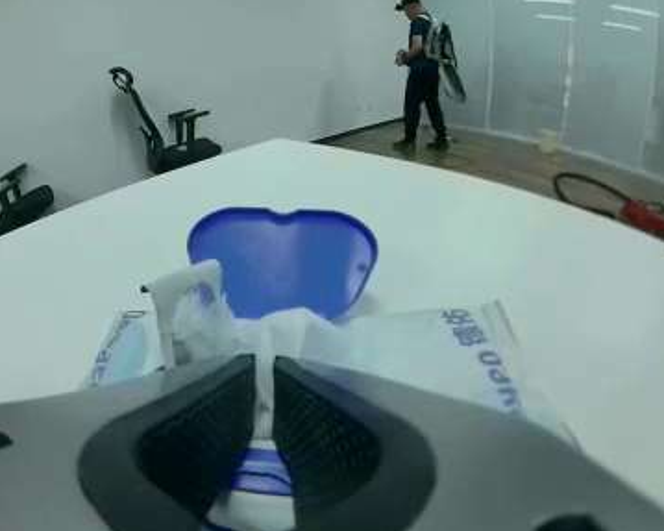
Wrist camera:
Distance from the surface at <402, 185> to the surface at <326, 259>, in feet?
0.7
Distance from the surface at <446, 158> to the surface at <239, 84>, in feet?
7.0
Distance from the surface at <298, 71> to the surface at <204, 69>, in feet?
3.4
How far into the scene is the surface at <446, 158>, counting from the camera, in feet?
8.8
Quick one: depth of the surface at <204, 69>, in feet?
6.0
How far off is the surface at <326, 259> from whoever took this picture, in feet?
0.5
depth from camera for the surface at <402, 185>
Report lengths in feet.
1.1
